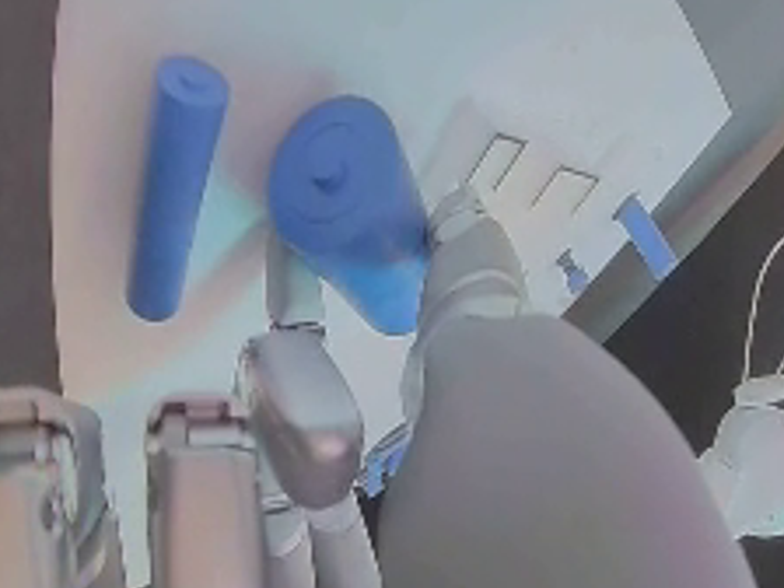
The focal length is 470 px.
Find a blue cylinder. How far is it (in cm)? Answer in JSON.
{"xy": [190, 103], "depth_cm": 7.2}
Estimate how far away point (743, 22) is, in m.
0.187
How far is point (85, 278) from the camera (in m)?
0.101
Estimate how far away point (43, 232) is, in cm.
8.8
